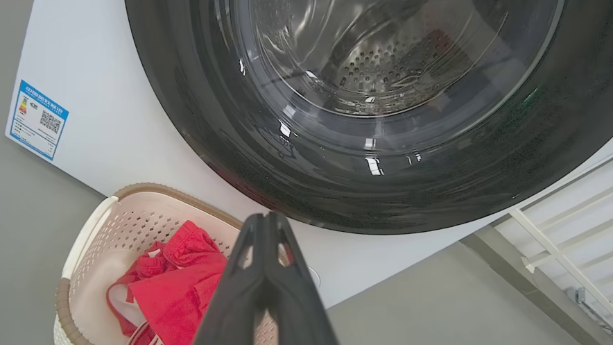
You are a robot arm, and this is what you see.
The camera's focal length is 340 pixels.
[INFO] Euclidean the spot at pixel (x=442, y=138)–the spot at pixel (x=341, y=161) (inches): 4
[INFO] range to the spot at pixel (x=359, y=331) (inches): 27
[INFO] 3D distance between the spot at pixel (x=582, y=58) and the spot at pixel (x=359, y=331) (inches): 22
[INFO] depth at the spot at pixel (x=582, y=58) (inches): 11
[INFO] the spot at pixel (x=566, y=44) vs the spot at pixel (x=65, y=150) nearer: spot at pixel (x=566, y=44)
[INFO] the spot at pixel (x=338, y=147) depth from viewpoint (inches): 15
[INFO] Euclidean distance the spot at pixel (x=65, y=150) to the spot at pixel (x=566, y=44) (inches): 22
